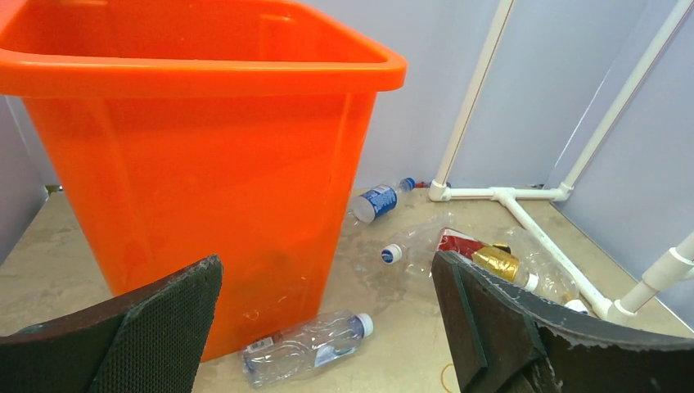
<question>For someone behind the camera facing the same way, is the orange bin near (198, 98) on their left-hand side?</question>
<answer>Yes.</answer>
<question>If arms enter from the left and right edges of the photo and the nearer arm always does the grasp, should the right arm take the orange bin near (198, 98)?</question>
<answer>No.</answer>
